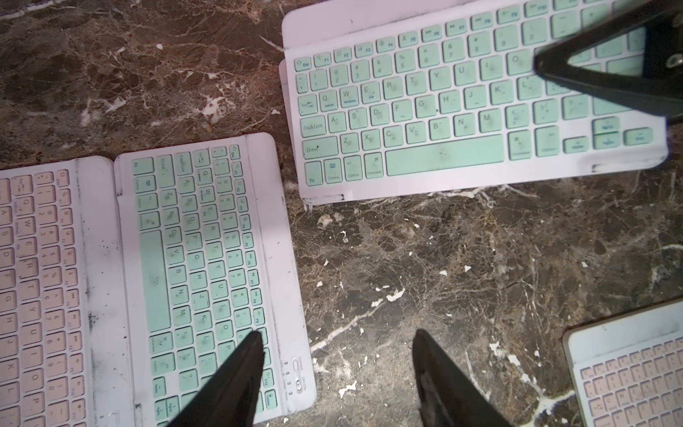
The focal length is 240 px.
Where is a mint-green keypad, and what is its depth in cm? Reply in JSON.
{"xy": [518, 138], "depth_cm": 17.0}
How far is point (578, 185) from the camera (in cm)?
29.2
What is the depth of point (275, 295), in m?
0.226
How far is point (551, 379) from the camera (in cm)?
25.3
